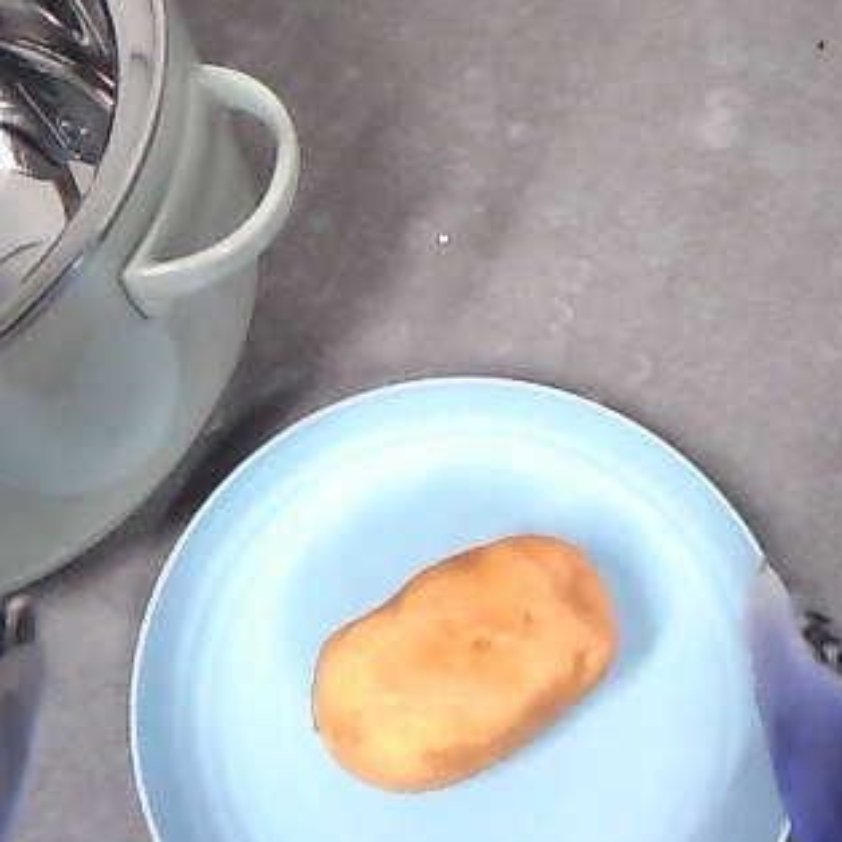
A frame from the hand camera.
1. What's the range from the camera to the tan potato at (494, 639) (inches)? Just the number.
13.1
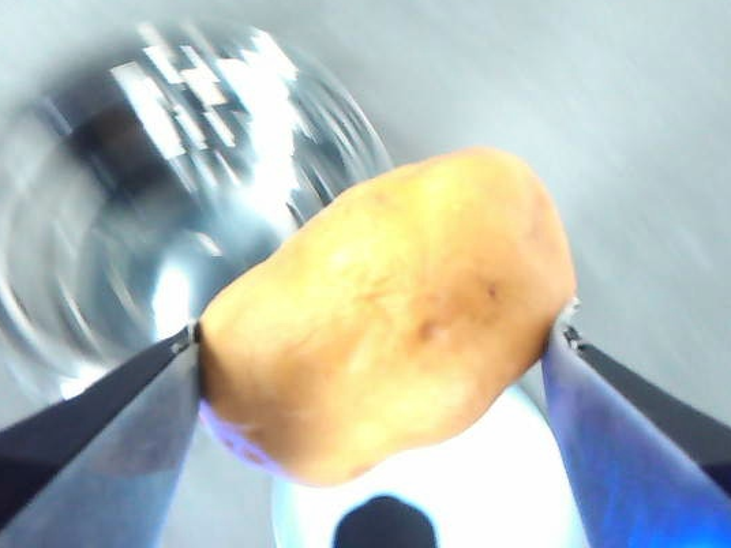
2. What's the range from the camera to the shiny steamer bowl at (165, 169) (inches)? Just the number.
17.4
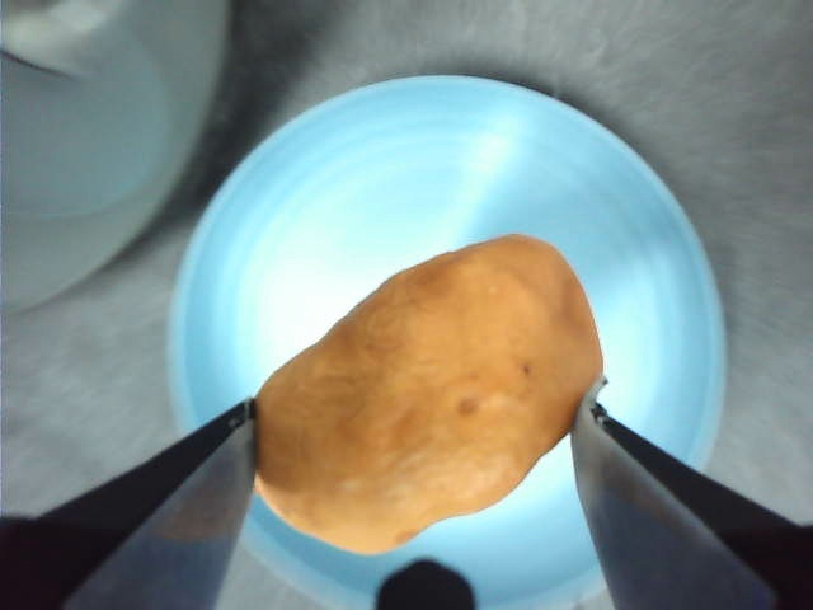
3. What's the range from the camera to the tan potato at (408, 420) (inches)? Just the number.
4.2
